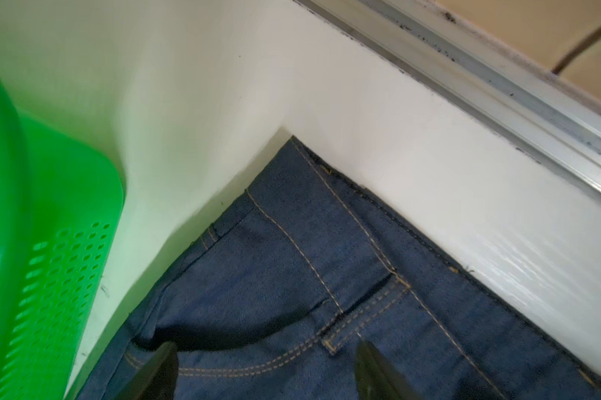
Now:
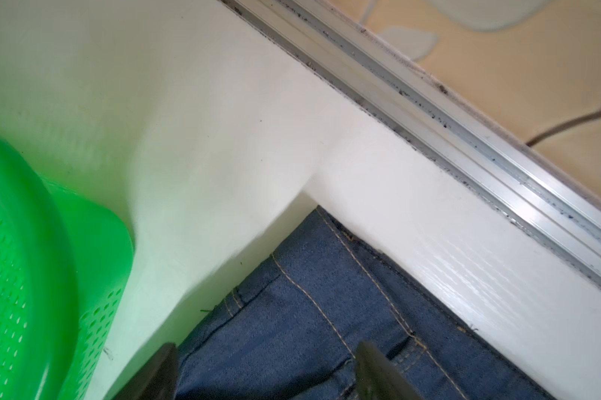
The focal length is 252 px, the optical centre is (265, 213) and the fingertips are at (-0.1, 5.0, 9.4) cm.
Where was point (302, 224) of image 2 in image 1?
[275, 156]
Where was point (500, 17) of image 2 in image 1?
out of view
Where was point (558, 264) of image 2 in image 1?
[574, 194]
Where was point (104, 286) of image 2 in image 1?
[89, 214]
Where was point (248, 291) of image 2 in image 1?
[222, 224]
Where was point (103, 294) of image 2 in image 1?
[87, 221]
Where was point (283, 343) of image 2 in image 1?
[261, 282]
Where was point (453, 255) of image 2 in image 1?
[448, 187]
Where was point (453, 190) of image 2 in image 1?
[454, 121]
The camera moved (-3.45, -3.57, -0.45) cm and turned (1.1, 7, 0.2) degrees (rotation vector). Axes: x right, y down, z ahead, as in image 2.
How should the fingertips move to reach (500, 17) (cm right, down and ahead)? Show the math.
In image 1: out of view, so can't triangulate
Estimated depth ≈ 13.9 cm
Right of the camera ≈ 13.0 cm
Down from the camera ≈ -10.2 cm
From the fingertips = (right, down, depth) - fingertips = (13.0, -10.2, 13.9) - (-0.1, 5.0, 9.4) = (13.1, -15.2, 4.5) cm
Between the fingers? no
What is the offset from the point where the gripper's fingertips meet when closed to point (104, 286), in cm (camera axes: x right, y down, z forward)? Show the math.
In image 1: (89, 214)
Lens distortion: small
With the camera's turn undone = (89, 214) rotated by (-1.1, -7, -0.2) degrees = (39, 220)
Parallax in y = 220 - 286 = -66 px
Pixels from centre = 220 - 213 = 7 px
Depth = (focal length × move down - pixels from centre × move ahead) / parallax = (252 × (-3.57) - 7 × (-0.45)) / (-66) = (-899.64 - (-3.15)) / (-66) = -896.49 / (-66) = 13.6 cm
Right of the camera ≈ -8.7 cm
Down from the camera ≈ 3.7 cm
From the fingertips = (right, down, depth) - fingertips = (-8.7, 3.7, 13.6) - (-0.1, 5.0, 9.4) = (-8.6, -1.3, 4.2) cm
Between the fingers? no
